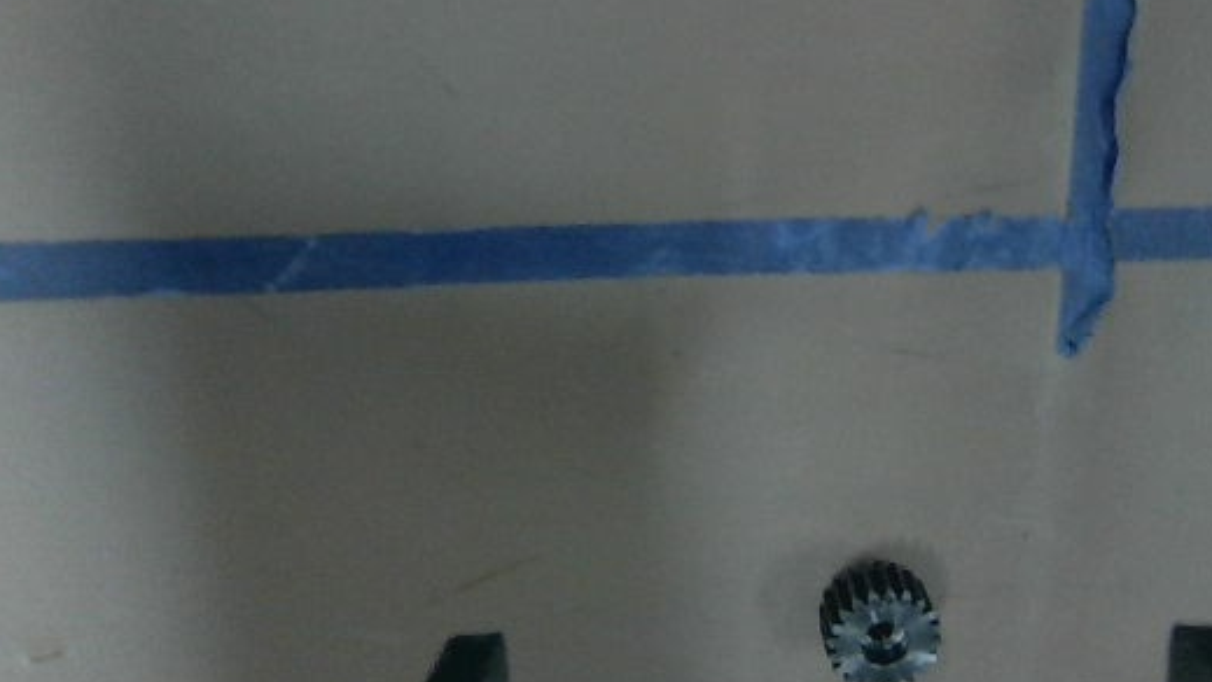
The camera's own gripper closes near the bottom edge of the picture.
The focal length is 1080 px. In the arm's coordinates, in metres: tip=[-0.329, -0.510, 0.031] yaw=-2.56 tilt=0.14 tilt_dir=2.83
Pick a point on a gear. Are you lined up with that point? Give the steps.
Gear: pixel (876, 617)
Spot straight below the gripper: (794, 522)
Error right in the image ≈ 0.015 m
Error up in the image ≈ -0.018 m
Image right, in the arm's axes = (cos(yaw), sin(yaw)) = (cos(-2.56), sin(-2.56)) = (-0.836, -0.549)
Image up, in the arm's axes = (-sin(yaw), cos(yaw)) = (0.549, -0.836)
Move = error right × image right + error up × image up = 0.015 × (-0.836, -0.549) + (-0.018) × (0.549, -0.836) = (-0.022, 0.007) m
New position = tip + move = (-0.329, -0.510) + (-0.022, 0.007) = (-0.351, -0.503) m
Distance to move = √((-0.022)² + 0.007²) = 0.023 m
Lined up (within 0.02 m)? 0.023 ≥ 0.02, so no
